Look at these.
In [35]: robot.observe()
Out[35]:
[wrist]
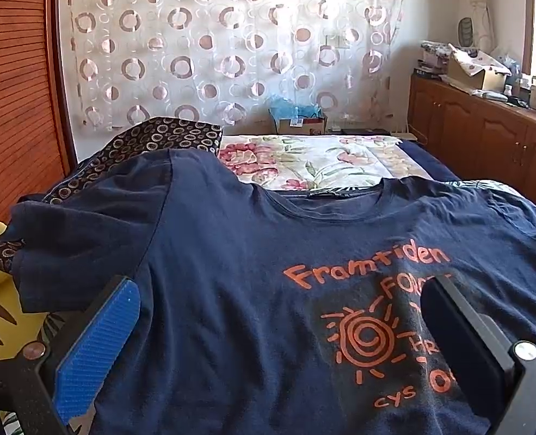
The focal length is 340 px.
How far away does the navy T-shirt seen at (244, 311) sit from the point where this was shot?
0.9 feet from the camera.

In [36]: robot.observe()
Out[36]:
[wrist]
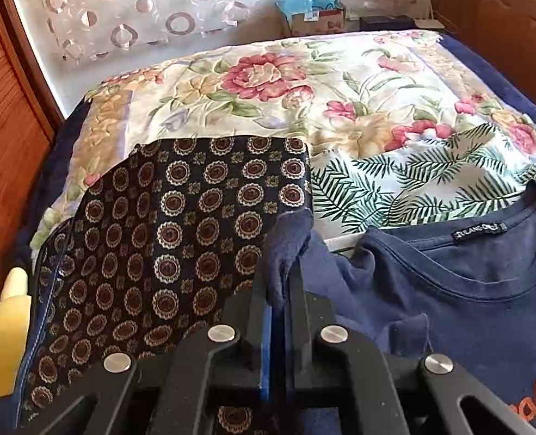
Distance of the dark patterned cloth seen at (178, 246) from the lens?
About 0.6 feet.

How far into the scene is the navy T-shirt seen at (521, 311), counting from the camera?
Estimated at 0.7 feet.

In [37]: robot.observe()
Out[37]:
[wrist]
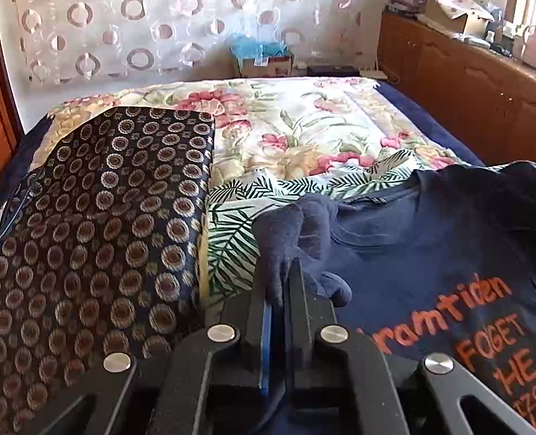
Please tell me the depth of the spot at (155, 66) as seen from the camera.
Roughly 5.7 feet from the viewpoint.

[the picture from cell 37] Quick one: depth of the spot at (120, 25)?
The camera is 4.9 feet from the spot at (120, 25).

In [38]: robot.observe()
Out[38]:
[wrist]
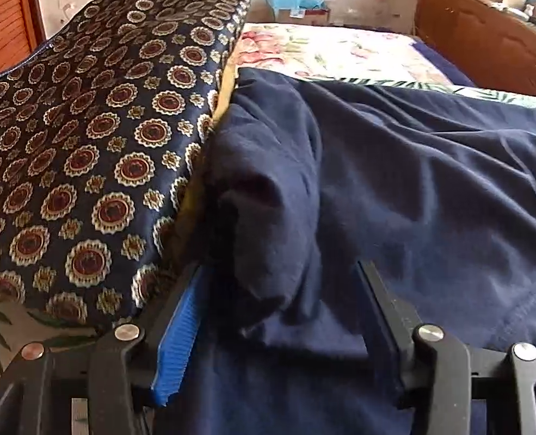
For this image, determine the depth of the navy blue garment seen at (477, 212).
Somewhere near 0.6 feet.

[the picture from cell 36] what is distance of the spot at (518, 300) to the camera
0.7 feet or so.

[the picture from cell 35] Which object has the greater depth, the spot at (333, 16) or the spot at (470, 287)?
The more distant is the spot at (333, 16).

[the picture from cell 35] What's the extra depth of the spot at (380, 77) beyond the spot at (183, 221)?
5.6 feet behind.

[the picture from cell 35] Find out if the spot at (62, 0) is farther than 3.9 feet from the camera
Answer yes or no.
Yes

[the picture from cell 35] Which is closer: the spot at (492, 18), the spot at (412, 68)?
Going with the spot at (492, 18).

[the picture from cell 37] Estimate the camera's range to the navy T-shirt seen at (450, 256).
Its depth is about 1.0 feet.

